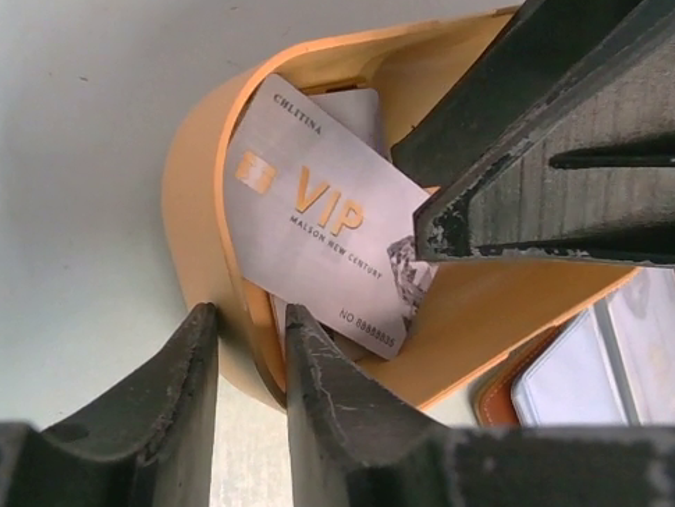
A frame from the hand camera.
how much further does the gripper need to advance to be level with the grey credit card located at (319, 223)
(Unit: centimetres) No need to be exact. ~4 cm.
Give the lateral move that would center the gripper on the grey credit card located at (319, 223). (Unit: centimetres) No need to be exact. Right: 2 cm.
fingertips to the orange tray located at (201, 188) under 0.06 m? Yes.
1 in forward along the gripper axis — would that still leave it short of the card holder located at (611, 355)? Yes.
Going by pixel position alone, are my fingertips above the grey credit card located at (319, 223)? No.
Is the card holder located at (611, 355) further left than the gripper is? No.
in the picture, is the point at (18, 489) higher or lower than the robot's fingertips Lower.
